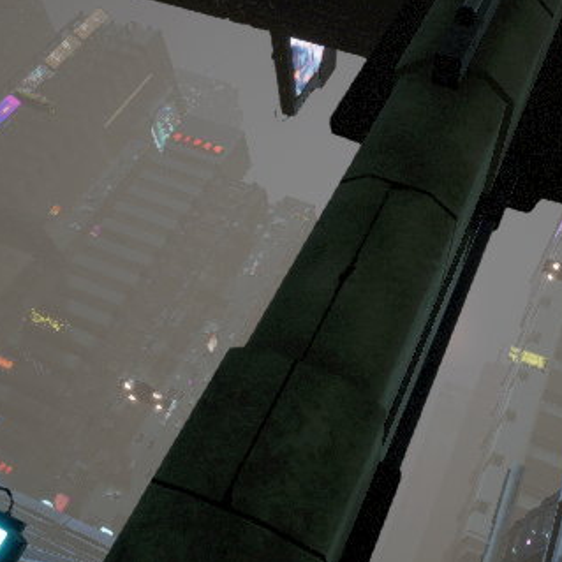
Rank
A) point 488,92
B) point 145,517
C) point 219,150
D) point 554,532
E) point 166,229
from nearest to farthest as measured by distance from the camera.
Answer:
1. point 145,517
2. point 488,92
3. point 554,532
4. point 166,229
5. point 219,150

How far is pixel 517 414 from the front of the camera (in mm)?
65343

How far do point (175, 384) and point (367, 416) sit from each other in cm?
6552

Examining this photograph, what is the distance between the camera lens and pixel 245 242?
76.7m

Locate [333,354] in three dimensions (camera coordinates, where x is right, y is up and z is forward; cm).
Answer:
(23, -32, 238)

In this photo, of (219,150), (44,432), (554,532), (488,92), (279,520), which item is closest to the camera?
(279,520)

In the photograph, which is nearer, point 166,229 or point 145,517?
point 145,517

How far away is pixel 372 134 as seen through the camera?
10.6 feet

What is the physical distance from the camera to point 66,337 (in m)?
67.4

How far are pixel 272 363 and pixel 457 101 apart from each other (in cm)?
189

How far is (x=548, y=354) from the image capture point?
2720 inches

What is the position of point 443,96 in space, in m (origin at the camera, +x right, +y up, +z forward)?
(0.93, 1.02, 3.22)

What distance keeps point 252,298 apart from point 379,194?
68.5 meters

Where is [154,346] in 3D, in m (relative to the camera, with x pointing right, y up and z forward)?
(-14.58, -8.10, 68.84)

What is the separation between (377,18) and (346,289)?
8.27m

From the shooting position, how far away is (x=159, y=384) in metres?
66.0

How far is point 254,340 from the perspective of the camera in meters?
2.57

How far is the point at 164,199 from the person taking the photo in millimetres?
77705

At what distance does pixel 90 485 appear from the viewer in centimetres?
6113

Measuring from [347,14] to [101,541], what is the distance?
1812 inches

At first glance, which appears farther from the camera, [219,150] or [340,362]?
[219,150]

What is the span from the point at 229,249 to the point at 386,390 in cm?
7505

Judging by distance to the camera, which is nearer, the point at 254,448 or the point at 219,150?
the point at 254,448
